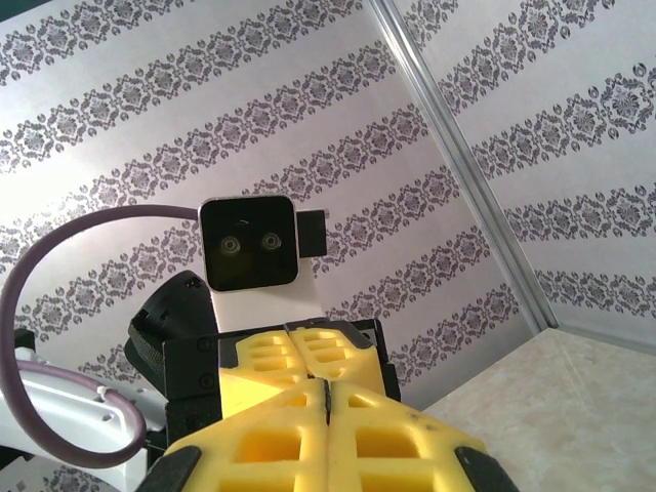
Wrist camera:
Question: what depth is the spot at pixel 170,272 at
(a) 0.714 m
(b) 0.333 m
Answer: a

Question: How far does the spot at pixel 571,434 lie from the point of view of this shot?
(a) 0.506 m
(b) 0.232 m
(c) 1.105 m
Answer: a

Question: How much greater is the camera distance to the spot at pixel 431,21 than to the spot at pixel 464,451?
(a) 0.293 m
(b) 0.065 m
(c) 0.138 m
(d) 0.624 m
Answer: d

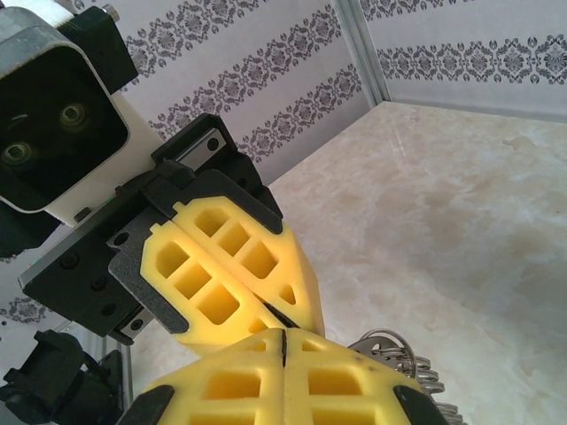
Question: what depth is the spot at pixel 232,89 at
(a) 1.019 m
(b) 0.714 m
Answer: b

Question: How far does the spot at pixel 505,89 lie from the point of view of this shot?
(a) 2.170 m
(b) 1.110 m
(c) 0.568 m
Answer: c

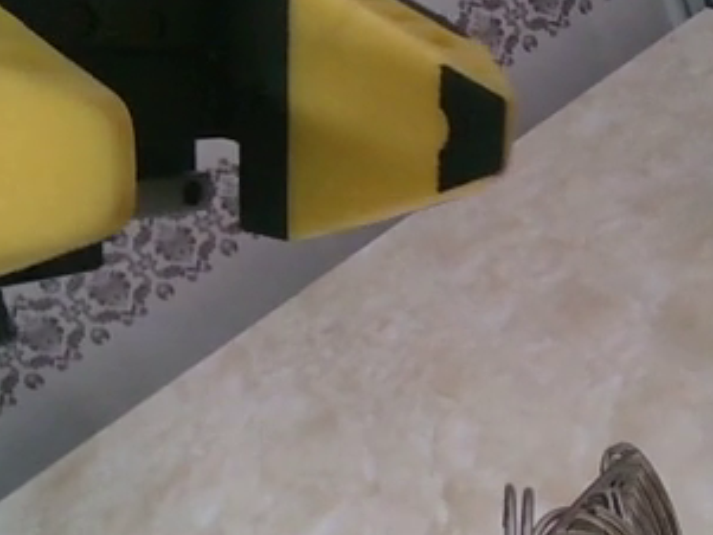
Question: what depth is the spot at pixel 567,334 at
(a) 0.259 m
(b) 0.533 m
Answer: b

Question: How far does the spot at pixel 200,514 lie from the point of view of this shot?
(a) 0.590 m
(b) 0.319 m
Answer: a

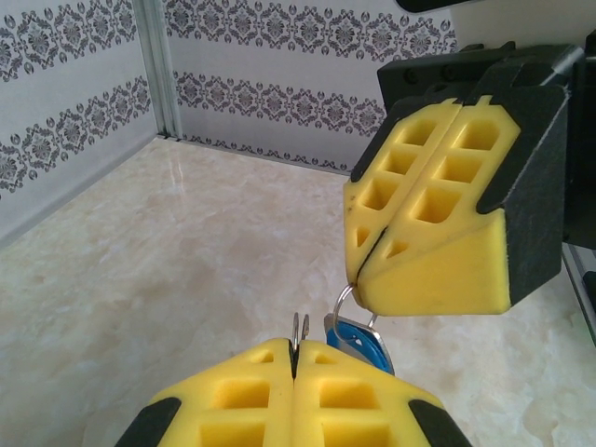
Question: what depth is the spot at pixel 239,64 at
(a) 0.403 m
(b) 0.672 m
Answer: b

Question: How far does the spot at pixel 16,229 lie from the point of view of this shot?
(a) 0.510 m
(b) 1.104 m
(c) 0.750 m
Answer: a

